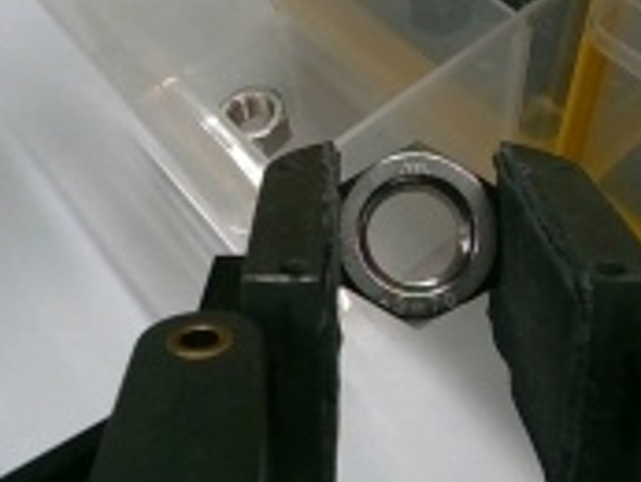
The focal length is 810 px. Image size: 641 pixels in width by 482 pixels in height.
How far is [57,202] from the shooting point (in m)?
0.29

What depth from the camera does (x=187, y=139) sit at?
0.569ft

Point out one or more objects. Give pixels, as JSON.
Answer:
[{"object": "nut", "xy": [416, 231]}]

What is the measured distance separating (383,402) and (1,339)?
0.12 meters

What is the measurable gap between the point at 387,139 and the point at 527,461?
0.11 m

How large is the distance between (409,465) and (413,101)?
111mm

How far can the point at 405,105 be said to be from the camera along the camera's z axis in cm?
16.4

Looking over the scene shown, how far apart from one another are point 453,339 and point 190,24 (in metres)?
0.13

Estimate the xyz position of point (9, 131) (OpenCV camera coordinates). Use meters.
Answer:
(-0.118, -0.042, 0.306)

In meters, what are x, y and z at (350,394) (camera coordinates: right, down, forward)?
(0.009, 0.044, 0.240)

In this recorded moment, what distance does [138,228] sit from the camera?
27.8 centimetres

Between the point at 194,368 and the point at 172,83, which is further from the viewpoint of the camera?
the point at 172,83

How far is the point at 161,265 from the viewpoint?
0.27m

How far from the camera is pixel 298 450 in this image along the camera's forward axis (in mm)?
80

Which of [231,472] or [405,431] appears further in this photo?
[405,431]

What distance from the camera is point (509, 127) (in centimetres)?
20.8

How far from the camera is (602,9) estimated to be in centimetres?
17.5

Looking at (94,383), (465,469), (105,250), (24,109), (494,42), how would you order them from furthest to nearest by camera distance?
(24,109) → (105,250) → (94,383) → (465,469) → (494,42)
